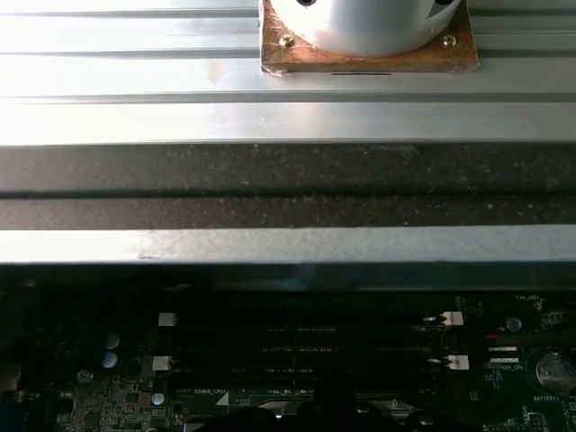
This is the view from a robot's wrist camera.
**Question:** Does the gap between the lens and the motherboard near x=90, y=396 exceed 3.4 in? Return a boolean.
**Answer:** true

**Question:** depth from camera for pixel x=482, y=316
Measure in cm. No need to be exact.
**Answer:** Approximately 19 cm.

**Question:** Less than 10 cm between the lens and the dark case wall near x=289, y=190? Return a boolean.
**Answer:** true

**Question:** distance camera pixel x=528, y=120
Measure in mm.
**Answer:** The depth is 252 mm.

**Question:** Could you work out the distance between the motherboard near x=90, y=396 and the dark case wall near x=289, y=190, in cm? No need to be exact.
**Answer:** roughly 19 cm

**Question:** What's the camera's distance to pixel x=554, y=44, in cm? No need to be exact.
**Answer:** Looks like 27 cm.

